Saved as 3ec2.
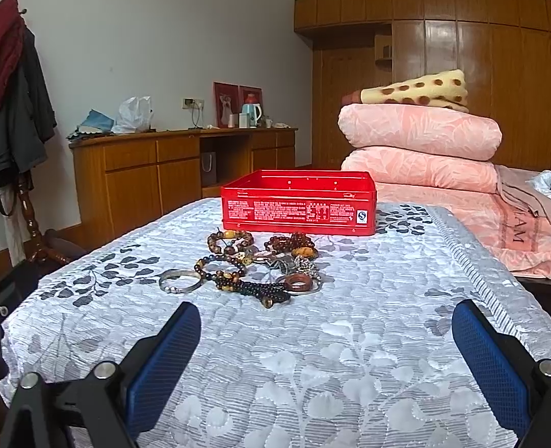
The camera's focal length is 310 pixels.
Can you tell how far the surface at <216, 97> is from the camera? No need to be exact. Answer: Its depth is about 9 feet.
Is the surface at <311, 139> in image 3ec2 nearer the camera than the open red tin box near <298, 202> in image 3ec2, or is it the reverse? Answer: Should be the open red tin box near <298, 202> in image 3ec2.
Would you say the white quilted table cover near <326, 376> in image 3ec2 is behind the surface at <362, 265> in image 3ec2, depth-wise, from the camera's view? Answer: No.
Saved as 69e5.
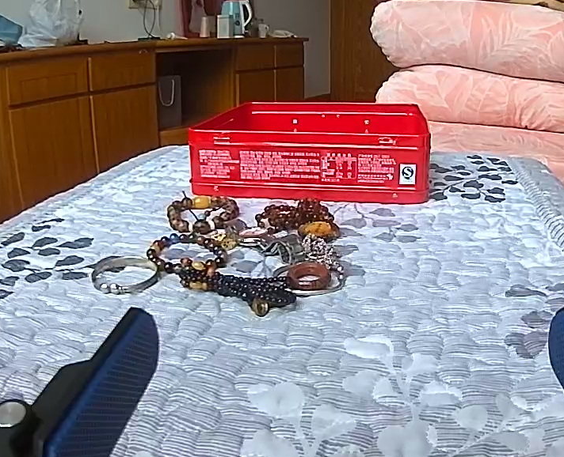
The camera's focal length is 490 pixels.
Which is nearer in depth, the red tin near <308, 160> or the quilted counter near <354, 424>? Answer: The quilted counter, by the look of it.
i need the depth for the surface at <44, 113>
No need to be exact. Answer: Looks like 5 feet.
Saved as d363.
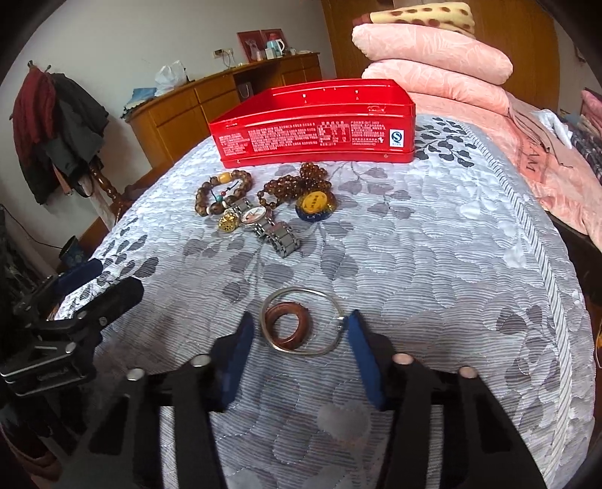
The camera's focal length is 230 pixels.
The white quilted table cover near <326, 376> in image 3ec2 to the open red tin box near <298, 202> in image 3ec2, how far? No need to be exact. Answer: Around 1 foot.
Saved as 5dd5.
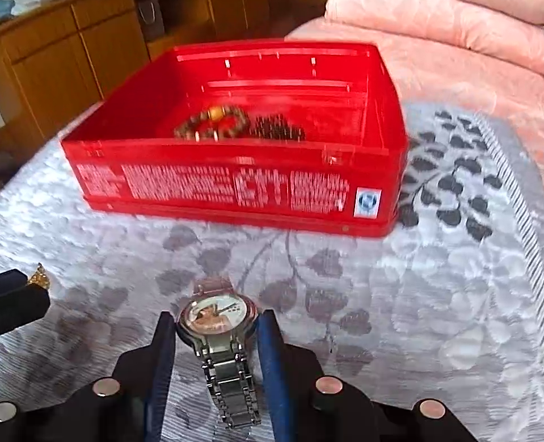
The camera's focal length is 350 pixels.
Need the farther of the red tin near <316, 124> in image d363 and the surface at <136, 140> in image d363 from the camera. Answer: The surface at <136, 140> in image d363, by depth.
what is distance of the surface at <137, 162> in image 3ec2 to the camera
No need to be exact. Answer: I'd say 6 feet.
